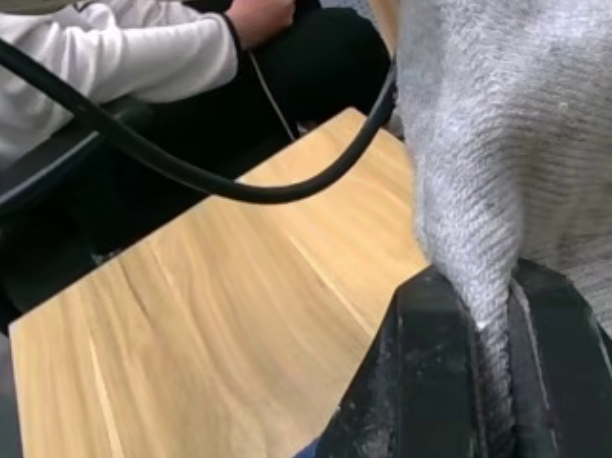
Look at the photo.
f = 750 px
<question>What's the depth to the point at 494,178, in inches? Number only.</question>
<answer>3.4</answer>
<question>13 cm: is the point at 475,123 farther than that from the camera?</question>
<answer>No</answer>
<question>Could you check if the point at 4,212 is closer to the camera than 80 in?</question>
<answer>Yes</answer>
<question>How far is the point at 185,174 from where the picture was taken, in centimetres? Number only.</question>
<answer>19.9</answer>
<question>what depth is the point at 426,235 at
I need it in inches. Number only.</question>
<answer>3.5</answer>
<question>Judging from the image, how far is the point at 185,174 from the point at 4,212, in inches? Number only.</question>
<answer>31.8</answer>
